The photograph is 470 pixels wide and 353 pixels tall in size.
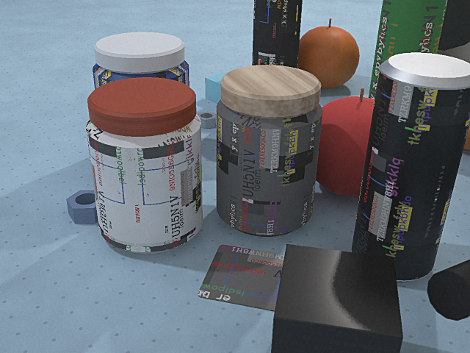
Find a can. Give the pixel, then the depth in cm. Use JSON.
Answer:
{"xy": [412, 159], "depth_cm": 28.7}

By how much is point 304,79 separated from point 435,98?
0.100m

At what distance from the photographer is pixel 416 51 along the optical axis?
50.7 cm

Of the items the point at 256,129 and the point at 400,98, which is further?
the point at 256,129

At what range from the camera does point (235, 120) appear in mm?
333

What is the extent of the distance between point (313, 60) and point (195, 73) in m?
0.164

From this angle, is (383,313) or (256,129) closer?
(383,313)

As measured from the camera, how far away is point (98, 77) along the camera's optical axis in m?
0.412

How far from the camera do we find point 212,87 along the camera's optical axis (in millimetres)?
590

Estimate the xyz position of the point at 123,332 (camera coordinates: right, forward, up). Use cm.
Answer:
(-6.2, 29.2, -8.6)

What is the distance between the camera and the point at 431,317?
30.6 cm

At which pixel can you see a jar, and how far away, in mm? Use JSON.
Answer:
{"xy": [267, 148], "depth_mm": 332}

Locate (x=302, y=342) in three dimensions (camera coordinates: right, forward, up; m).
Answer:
(0.030, 0.231, -0.073)

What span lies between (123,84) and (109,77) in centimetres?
6.9

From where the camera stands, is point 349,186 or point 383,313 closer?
point 383,313

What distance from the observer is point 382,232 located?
315mm

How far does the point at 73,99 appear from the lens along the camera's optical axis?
597 millimetres

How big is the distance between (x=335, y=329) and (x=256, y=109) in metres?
0.149

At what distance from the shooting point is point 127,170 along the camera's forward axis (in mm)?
315
